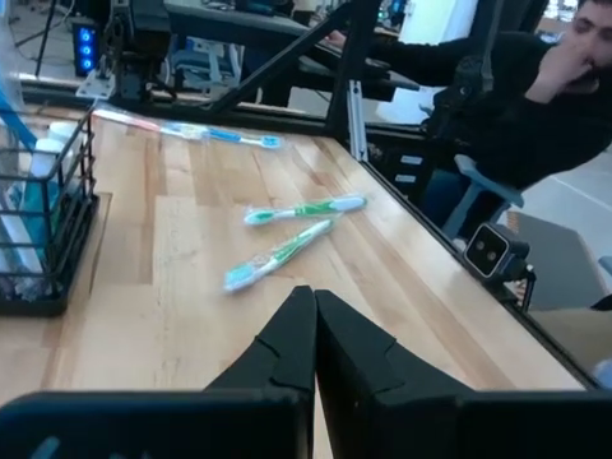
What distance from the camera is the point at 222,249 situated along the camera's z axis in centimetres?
39.2

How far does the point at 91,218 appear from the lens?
36.8cm

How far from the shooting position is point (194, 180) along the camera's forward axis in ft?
1.662

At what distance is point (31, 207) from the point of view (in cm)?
25.2

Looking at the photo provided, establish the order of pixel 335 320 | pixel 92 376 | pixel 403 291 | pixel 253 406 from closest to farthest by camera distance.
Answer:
1. pixel 253 406
2. pixel 335 320
3. pixel 92 376
4. pixel 403 291

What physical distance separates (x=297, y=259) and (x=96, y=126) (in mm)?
386

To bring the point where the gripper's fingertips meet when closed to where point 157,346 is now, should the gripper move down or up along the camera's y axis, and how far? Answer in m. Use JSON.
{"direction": "down", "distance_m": 0.060}

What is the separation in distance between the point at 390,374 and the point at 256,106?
774 mm

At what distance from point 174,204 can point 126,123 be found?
25.2 centimetres

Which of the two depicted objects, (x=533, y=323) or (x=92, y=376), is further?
(x=533, y=323)

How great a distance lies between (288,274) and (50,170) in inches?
8.41

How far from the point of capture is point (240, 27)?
0.958m

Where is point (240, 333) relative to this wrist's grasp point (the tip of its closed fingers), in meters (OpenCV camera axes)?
(-0.052, 0.058, 0.197)

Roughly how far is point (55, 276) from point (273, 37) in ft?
2.827

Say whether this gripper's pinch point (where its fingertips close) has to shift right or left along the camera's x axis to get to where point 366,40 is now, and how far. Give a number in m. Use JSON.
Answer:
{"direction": "right", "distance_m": 0.100}

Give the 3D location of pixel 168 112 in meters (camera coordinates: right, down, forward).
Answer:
(-0.232, -0.196, 0.681)

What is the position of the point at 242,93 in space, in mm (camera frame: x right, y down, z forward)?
(-111, -236, 716)

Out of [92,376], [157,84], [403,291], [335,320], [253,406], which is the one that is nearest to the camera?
[253,406]

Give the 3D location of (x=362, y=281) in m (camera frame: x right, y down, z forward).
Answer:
(0.054, 0.050, 0.404)

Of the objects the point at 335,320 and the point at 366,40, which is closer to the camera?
the point at 335,320

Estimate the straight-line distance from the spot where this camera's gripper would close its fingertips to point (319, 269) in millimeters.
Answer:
294

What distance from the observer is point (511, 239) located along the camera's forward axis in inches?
16.69

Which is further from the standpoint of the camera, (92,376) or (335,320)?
(92,376)

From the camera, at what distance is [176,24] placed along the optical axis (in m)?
0.934

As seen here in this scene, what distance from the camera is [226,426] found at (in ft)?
0.115

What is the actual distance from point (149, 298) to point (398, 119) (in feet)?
2.276

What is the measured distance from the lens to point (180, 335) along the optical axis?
0.290m
